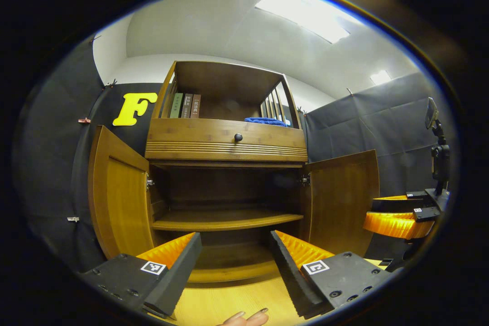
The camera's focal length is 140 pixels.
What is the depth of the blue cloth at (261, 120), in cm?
59.9
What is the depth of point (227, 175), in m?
0.814
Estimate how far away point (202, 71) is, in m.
0.620
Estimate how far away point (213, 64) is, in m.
0.574
